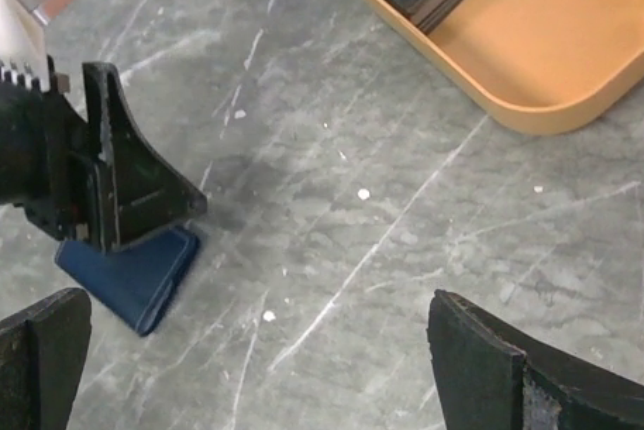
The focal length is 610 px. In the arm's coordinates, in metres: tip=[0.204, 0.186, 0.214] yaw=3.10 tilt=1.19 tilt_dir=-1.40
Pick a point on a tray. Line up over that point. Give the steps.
Tray: at (546, 45)
Spot straight below the gripper: (447, 354)
Offset right in the picture: about 0.066 m
Offset up in the picture: about 0.164 m
Picture right, in the arm's axes = (cos(yaw), sin(yaw)) = (cos(3.10), sin(3.10)) = (-0.999, 0.042)
Picture up, in the arm's axes = (-sin(yaw), cos(yaw)) = (-0.042, -0.999)
Move = offset right * picture right + offset up * picture up = 0.066 * (-0.999, 0.042) + 0.164 * (-0.042, -0.999) = (-0.073, -0.161) m
New position = tip + move = (0.204, 0.186) + (-0.073, -0.161) = (0.131, 0.025) m
Distance to move = sqrt((-0.073)^2 + (-0.161)^2) = 0.177 m
Already lined up (within 0.02 m)? 0.177 >= 0.02, so no
